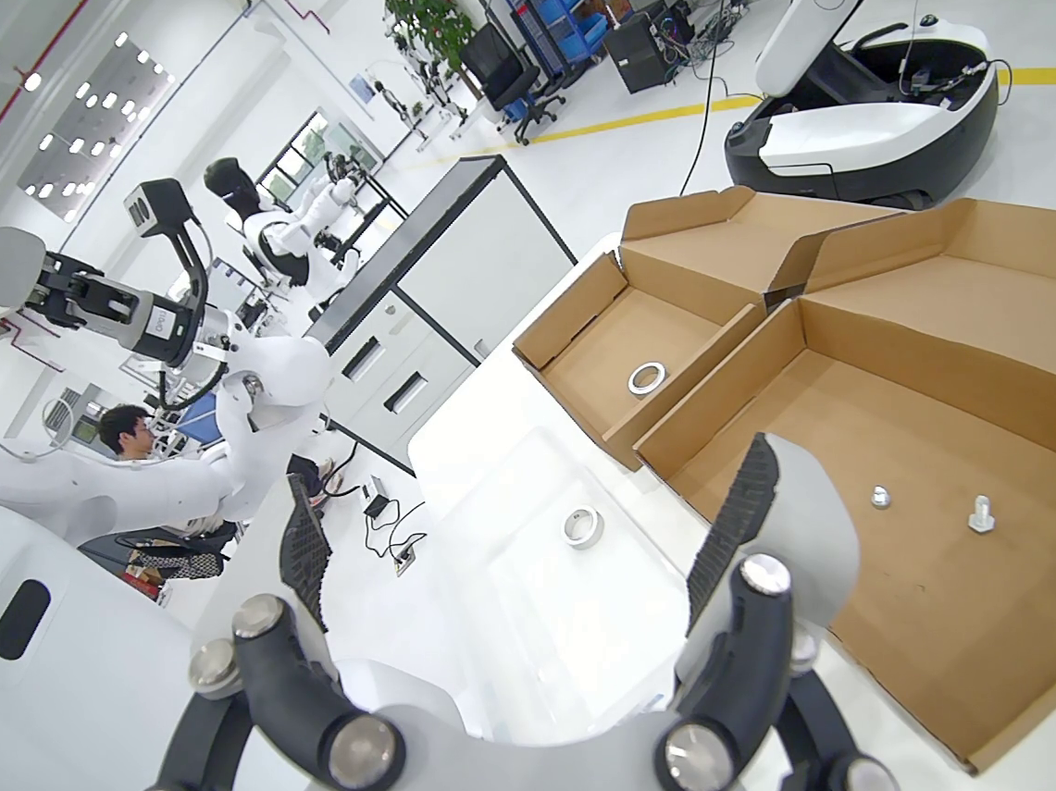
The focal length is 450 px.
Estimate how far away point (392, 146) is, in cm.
486.0
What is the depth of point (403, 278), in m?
0.927
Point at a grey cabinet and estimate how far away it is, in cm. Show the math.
Location: (447, 286)
Edge pixels: (337, 427), (526, 190)
Size in the image = sqrt((526 - 337)**2 + (427 - 190)**2) = 303 px
True size ~ 69.3 cm
Depth = focal length * true size / size in the image = 450 * 69.3 / 303 = 102.9 cm
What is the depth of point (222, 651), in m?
0.072
